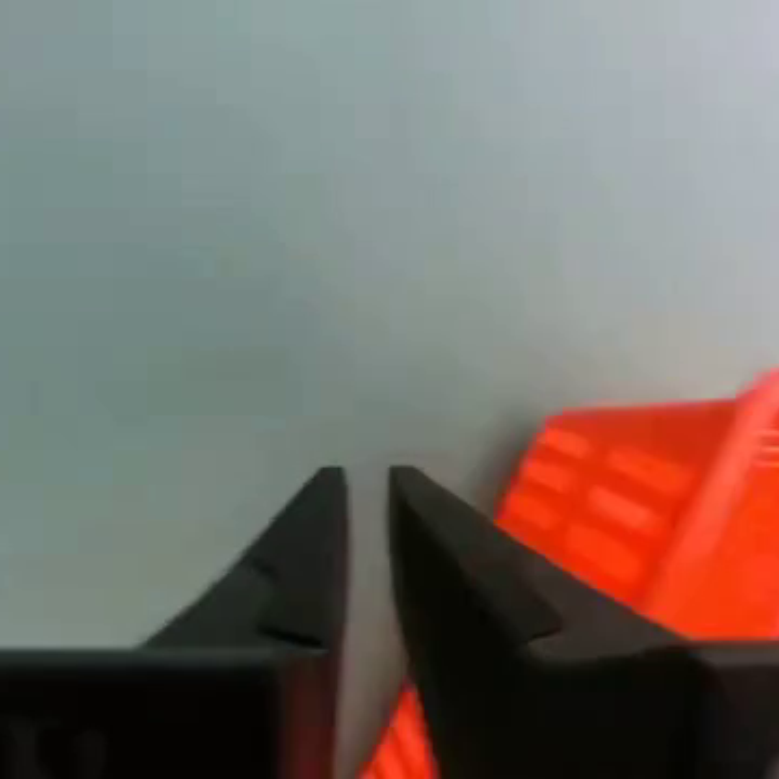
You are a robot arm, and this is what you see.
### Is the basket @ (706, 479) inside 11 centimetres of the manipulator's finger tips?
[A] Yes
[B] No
[A]

